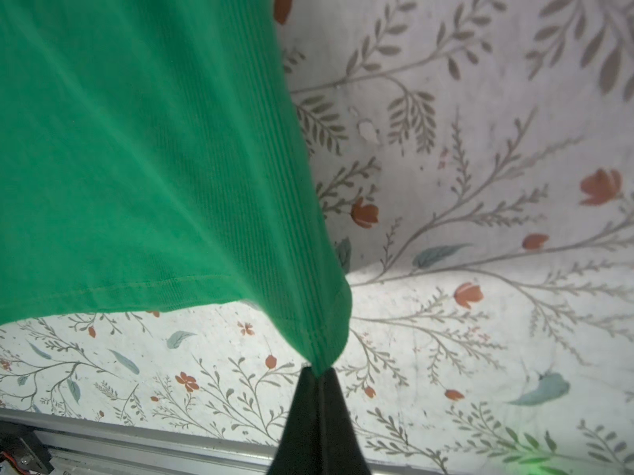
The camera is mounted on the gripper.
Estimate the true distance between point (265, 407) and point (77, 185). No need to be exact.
About 168 mm.
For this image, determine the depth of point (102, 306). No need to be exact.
About 185 mm.
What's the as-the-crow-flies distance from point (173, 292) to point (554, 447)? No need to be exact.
About 217 mm.
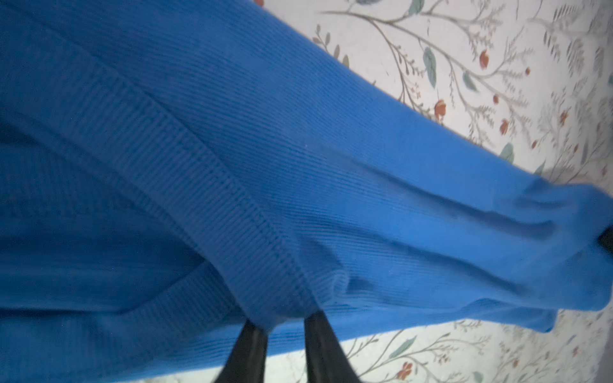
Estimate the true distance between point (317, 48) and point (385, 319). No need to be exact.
About 161 mm.
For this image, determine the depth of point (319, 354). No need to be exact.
About 64 mm.
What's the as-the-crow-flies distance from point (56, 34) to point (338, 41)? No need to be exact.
About 114 mm.
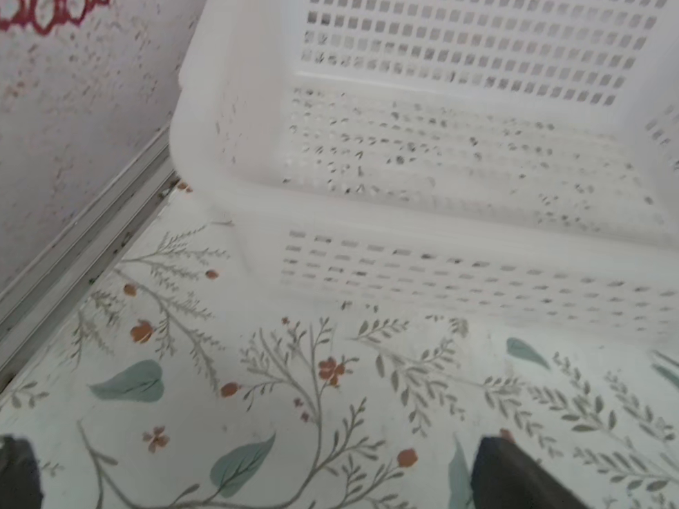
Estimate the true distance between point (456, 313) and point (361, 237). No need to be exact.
About 117 mm.
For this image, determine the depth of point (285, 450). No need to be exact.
About 215 mm.
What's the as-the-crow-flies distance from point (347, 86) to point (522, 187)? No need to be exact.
About 149 mm.
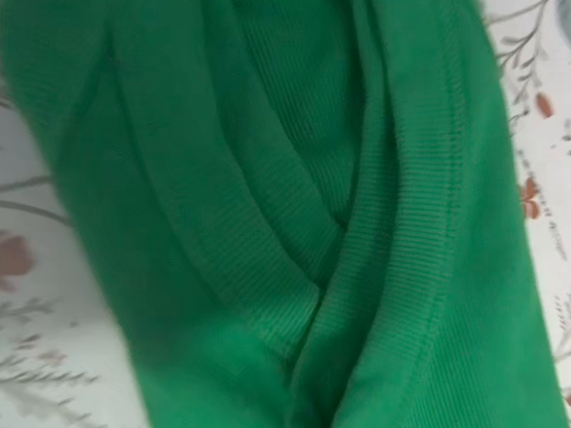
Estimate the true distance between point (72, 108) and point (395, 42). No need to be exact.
About 95 mm.
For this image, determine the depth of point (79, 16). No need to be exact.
About 157 mm.
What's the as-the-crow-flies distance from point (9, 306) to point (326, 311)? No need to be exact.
About 89 mm.
